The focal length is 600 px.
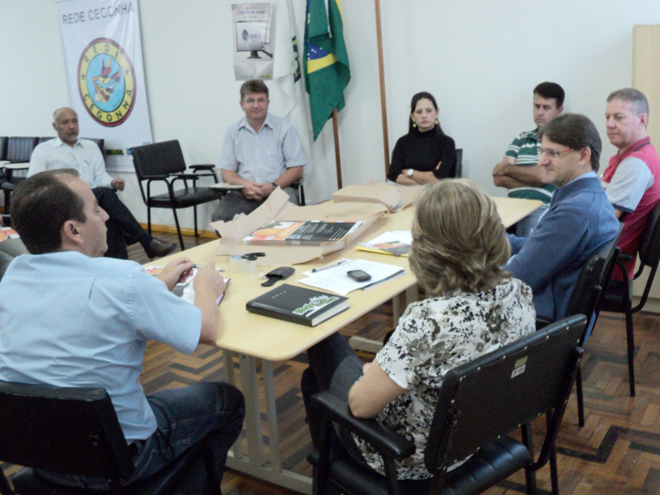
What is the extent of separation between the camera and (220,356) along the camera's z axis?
321 cm

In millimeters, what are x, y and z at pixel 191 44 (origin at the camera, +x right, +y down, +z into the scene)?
(-1249, -1829, 5414)

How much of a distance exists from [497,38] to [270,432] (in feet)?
9.98

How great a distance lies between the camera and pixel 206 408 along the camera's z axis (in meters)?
1.73

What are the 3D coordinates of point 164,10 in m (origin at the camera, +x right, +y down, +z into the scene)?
(-1.51, -2.16, 5.48)

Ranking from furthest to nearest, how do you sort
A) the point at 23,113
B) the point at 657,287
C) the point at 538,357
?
the point at 23,113
the point at 657,287
the point at 538,357

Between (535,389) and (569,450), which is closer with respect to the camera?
(535,389)

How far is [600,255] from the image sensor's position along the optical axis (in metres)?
1.83

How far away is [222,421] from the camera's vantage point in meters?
1.75

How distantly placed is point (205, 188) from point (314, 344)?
3.92 meters

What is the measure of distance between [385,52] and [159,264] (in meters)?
2.83

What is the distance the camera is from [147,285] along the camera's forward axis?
142cm

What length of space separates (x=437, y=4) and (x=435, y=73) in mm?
454

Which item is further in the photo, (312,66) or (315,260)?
(312,66)

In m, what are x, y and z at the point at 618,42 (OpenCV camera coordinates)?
(1.71, -1.21, 3.56)

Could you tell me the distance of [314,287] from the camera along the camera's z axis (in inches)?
76.5

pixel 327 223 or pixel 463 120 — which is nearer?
pixel 327 223

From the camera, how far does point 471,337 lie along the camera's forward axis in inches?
50.3

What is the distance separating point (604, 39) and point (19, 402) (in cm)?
363

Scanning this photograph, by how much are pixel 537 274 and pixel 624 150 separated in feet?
4.14

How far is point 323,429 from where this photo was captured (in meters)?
1.44

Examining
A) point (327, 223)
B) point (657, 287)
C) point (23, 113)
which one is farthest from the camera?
point (23, 113)

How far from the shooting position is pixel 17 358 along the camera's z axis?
1.41 metres
